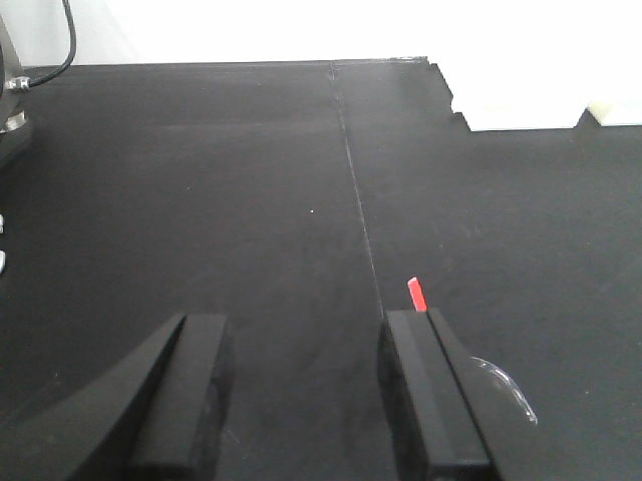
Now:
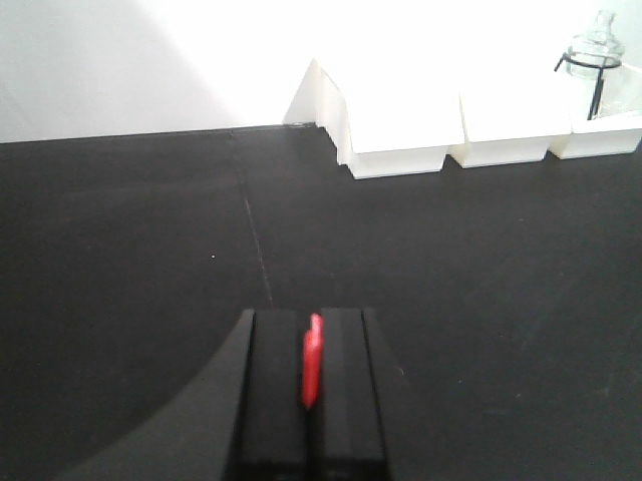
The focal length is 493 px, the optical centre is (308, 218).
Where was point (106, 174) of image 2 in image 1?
[204, 107]
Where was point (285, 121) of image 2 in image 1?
[392, 55]
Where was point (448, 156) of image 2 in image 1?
[586, 111]
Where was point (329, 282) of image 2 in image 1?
[438, 254]
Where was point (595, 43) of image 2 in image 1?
out of view
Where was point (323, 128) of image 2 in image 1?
[436, 65]
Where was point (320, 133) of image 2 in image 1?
[432, 72]
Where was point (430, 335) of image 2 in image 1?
[554, 332]
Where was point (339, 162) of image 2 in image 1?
[453, 110]
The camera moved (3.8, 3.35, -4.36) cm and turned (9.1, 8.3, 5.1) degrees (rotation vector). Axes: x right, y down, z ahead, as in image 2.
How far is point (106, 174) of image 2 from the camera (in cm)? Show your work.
In image 1: (204, 107)
Lens distortion: small
With the camera's turn undone = (204, 107) rotated by (-9.1, -8.3, -5.1) degrees = (123, 197)
Parallax in y = 197 − 174 = 23 px
Pixels from centre = 197 − 218 = -21 px
Depth = (focal length × move down − pixels from centre × move ahead) ÷ parallax = (493 × 3.35 − (-21) × (-4.36)) ÷ 23 = (1651.55 − 91.56) ÷ 23 = 1559.99 ÷ 23 = 67.8 cm
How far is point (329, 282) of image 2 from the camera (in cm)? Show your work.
In image 1: (438, 254)
Lens distortion: small
With the camera's turn undone = (438, 254) rotated by (-9.1, -8.3, -5.1) degrees = (372, 324)
Parallax in x = 372 − 329 = 43 px
Pixels from centre = 372 − 308 = 64 px
Depth = (focal length × move right − pixels from centre × move ahead) ÷ parallax = (493 × 3.8 − 64 × (-4.36)) ÷ 43 = (1873.4 − (-279.04)) ÷ 43 = 2152.44 ÷ 43 = 50.1 cm
